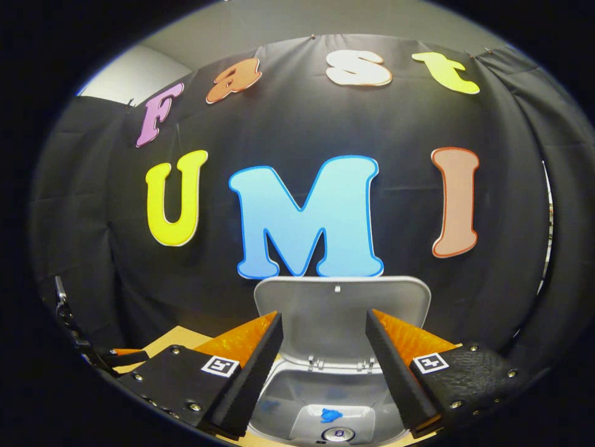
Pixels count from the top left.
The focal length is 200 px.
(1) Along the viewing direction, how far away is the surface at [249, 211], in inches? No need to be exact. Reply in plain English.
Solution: From the lens, the surface at [249, 211] is about 18in away.
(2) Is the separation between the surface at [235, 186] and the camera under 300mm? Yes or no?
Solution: No.
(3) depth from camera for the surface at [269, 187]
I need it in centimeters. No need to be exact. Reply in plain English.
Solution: The camera sees the surface at [269, 187] at a depth of 45cm.
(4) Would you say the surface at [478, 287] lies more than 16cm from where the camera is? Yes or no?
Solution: Yes.
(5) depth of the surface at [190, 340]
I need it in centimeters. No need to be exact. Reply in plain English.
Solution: The distance from the camera to the surface at [190, 340] is 56cm.
